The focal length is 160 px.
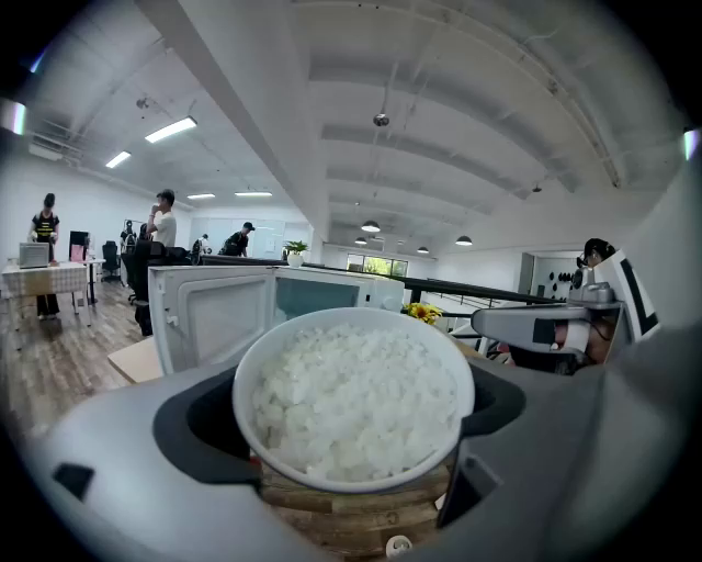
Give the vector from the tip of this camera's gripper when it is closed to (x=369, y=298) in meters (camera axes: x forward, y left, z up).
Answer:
(0.444, -0.049, -0.002)

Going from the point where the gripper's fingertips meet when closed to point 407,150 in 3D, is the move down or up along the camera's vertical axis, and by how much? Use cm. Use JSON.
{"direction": "up", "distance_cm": 281.6}

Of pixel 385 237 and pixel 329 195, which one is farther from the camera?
pixel 385 237

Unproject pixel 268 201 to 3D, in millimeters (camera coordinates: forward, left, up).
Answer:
(4507, 2596, 2485)

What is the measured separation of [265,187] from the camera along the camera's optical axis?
4008 millimetres

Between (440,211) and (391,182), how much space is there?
1977mm

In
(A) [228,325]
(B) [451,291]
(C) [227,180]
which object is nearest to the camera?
(A) [228,325]

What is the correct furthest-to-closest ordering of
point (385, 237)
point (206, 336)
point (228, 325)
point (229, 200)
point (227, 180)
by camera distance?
point (385, 237), point (229, 200), point (227, 180), point (228, 325), point (206, 336)

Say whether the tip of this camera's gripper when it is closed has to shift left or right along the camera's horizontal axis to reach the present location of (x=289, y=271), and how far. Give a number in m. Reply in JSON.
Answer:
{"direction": "left", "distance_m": 0.214}

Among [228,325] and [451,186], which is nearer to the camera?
[228,325]

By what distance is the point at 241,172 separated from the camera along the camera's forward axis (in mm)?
3331

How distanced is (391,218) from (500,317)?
6037 millimetres

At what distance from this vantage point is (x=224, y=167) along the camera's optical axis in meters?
3.013

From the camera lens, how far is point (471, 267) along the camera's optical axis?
523.2cm

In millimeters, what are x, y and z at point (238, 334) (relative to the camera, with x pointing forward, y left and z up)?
(359, 286, -133)

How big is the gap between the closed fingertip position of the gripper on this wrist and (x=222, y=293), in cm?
32.9

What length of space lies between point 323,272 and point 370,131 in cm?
361.6

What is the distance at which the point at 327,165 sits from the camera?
3669mm

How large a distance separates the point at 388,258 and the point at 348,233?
6.402 ft

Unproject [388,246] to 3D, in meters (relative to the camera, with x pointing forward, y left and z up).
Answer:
(6.462, -1.470, 1.413)

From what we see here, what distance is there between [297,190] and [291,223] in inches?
102.56

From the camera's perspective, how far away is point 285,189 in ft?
7.743

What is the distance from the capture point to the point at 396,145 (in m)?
2.786

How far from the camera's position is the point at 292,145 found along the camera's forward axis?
1.802m

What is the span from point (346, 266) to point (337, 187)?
317.9 cm

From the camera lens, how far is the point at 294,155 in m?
1.978

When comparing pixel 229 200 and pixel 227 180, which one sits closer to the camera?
pixel 227 180
